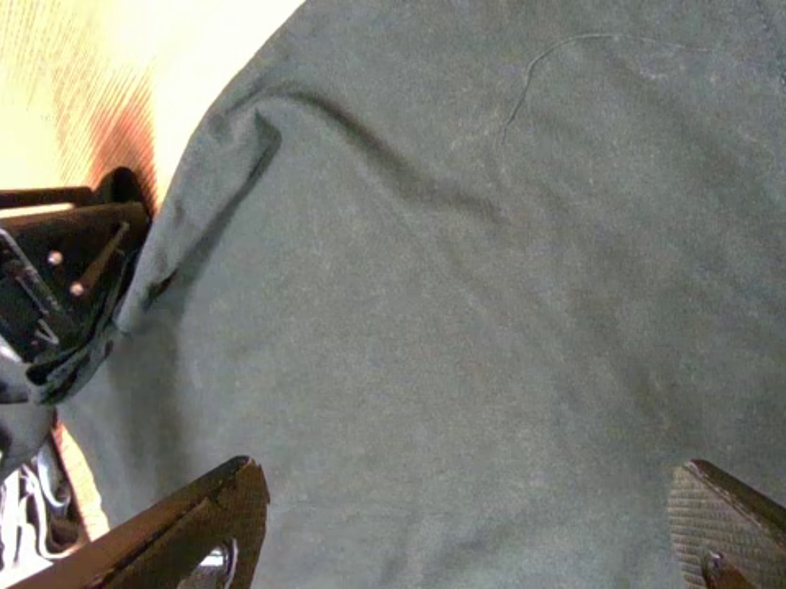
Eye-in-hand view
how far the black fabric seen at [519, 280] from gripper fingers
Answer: 4.7 inches
